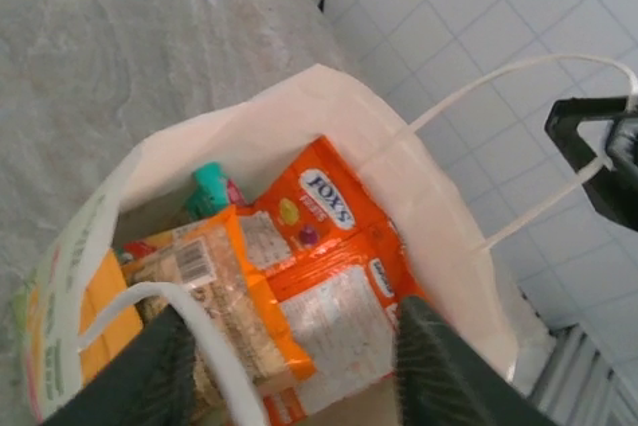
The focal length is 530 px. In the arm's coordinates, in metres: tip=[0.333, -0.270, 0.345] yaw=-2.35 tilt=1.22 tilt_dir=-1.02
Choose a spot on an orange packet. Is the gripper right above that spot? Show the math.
Orange packet: pixel (216, 276)
Where the gripper would land: below the image
Error right in the image ≈ 0.051 m
Error up in the image ≈ 0.079 m
Image right, in the arm's axes = (cos(yaw), sin(yaw)) = (cos(-2.35), sin(-2.35)) = (-0.703, -0.711)
Image up, in the arm's axes = (-sin(yaw), cos(yaw)) = (0.711, -0.703)
Move = error right × image right + error up × image up = 0.051 × (-0.703, -0.711) + 0.079 × (0.711, -0.703) = (0.020, -0.092) m
New position = tip + move = (0.333, -0.270) + (0.020, -0.092) = (0.353, -0.362) m
Length of the move = √(0.020² + (-0.092)²) = 0.094 m
Lined up (within 0.02 m)? 0.094 ≥ 0.02, so no
